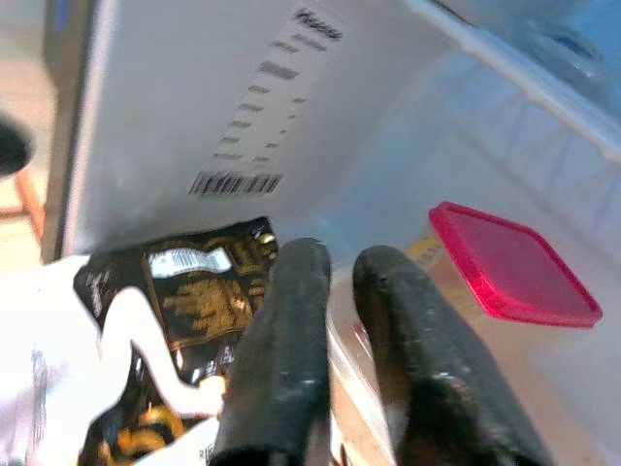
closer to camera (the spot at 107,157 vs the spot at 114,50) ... spot at 114,50
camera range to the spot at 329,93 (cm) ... 20.6
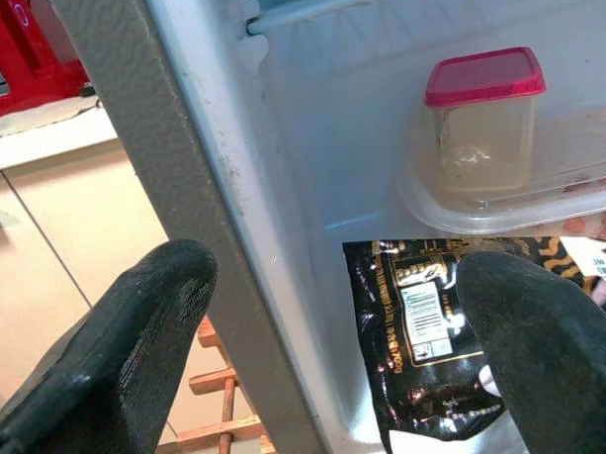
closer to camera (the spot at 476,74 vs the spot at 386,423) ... spot at 386,423
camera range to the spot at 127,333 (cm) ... 6.2
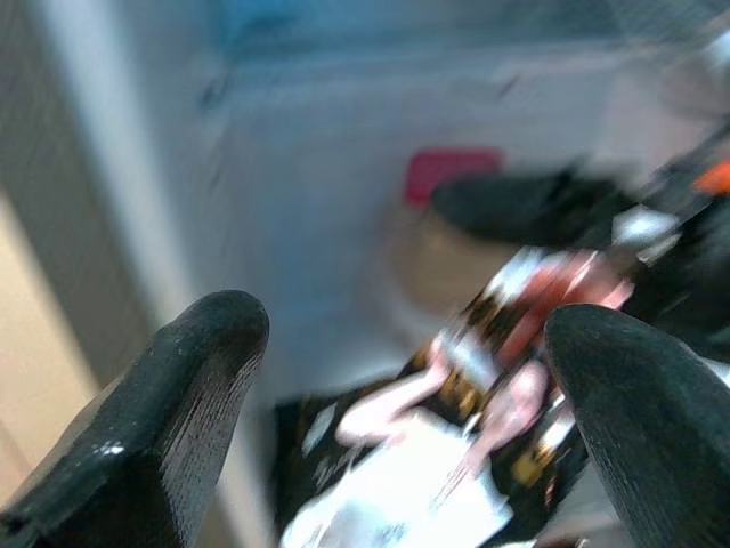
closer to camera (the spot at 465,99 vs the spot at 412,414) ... spot at 412,414
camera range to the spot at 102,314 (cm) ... 11.7
